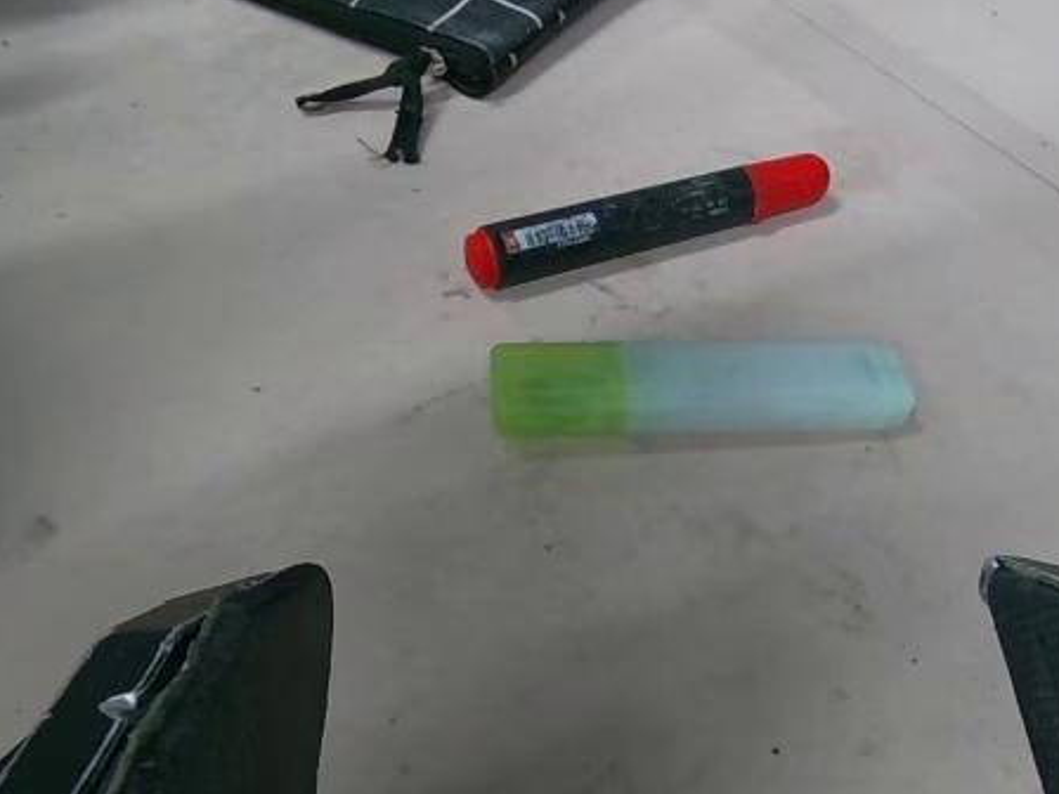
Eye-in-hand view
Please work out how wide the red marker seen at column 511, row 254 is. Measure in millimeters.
About 16 millimeters.
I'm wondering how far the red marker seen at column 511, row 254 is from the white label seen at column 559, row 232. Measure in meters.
About 0.016 meters, straight-line.
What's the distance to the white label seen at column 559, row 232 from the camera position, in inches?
Depth: 10.2 inches.
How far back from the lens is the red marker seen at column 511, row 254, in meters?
Maybe 0.254 meters.
